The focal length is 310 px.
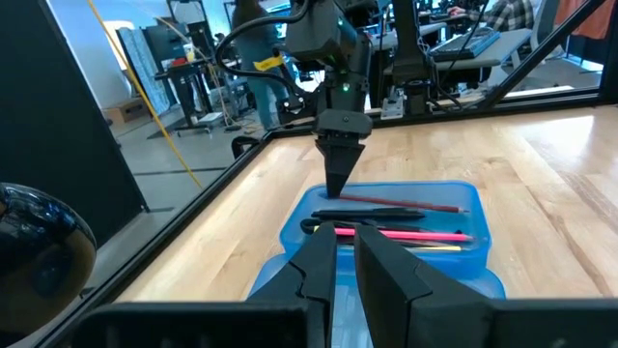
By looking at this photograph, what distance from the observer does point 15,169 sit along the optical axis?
1.661 metres

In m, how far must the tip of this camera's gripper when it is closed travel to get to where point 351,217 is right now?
0.306

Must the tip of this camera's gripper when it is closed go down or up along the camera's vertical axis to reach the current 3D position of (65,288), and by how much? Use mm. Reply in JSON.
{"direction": "down", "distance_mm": 67}

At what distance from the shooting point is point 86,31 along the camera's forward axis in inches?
166.02

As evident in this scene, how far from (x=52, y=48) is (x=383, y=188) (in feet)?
7.730

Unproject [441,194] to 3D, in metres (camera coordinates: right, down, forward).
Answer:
(0.163, 0.022, 0.392)

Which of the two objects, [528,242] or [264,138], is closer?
[528,242]

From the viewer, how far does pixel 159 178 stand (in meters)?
3.062

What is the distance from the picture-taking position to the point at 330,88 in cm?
38.7

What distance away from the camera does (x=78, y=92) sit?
202.8 cm

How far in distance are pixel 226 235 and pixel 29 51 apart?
2.122 m

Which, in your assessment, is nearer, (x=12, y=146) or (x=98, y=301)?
(x=98, y=301)

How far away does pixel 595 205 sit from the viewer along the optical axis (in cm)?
36.0

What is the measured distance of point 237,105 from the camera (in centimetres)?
442.2

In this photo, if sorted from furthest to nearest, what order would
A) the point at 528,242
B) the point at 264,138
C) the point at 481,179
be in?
the point at 264,138, the point at 481,179, the point at 528,242

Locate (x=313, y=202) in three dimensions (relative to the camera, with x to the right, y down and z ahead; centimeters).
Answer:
(0.2, 3.6, 45.0)

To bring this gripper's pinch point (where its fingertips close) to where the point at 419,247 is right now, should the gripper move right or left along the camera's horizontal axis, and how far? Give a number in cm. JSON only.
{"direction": "right", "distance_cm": 10.3}

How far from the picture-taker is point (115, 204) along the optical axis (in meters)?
2.246

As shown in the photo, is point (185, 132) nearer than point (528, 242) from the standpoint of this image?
No

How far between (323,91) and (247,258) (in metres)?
0.234

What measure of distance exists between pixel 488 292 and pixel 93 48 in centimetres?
549.8

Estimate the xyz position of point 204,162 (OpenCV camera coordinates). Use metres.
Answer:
(-1.093, -0.145, 3.177)

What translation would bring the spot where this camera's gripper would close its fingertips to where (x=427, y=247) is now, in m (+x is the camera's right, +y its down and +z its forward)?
(0.110, 0.054, 0.214)

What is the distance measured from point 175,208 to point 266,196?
6.924ft

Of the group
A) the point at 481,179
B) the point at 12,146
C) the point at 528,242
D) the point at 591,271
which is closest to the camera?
the point at 591,271

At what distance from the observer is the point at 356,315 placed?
29.2 centimetres

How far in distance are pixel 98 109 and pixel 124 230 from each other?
34.35 inches
